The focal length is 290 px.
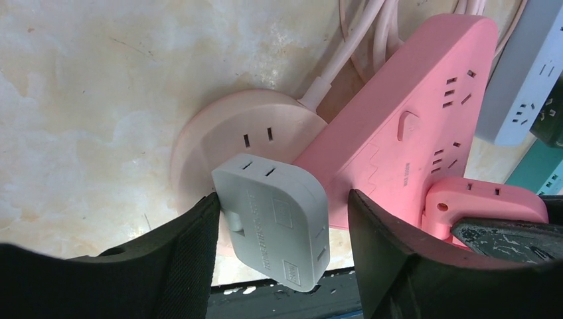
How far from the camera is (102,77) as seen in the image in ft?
0.436

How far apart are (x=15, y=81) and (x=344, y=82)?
0.167 meters

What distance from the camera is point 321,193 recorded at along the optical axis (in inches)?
4.51

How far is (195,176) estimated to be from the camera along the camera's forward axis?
13.9 cm

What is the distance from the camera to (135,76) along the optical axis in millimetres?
138

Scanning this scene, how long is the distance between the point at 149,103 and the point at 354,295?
0.274m

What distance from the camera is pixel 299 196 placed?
0.110 meters

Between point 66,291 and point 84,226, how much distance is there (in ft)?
0.463

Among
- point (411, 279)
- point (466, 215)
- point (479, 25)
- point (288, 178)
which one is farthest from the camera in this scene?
point (466, 215)

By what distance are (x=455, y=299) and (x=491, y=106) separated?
24.0 cm

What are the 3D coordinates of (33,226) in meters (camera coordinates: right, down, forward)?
(-0.134, 0.036, 0.150)

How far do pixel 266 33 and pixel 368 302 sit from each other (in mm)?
137

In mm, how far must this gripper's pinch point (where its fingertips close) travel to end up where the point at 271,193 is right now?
35

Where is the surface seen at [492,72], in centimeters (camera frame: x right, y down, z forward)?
(17.3, -7.3, 23.8)

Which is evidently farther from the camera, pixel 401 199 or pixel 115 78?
pixel 401 199

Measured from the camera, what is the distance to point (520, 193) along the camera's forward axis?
148 mm

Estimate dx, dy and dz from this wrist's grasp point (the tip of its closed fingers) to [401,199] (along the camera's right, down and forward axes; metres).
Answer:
(0.068, 0.004, 0.020)

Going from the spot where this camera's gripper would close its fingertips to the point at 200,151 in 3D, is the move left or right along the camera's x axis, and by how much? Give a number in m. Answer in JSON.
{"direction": "left", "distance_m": 0.040}

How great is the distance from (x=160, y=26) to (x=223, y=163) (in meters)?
0.071

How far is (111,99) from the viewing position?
13.8cm

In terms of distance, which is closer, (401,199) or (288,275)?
(288,275)

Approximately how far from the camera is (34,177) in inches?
5.50

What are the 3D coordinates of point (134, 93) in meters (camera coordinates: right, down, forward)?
(-0.075, -0.033, 0.141)

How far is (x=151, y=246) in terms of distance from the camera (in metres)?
0.077

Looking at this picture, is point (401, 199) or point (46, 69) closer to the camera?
point (46, 69)

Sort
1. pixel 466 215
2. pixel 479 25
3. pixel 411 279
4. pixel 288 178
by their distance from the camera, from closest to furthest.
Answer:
pixel 411 279, pixel 288 178, pixel 479 25, pixel 466 215

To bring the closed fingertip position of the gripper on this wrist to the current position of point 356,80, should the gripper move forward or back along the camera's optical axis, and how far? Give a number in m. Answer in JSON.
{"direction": "forward", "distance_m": 0.040}
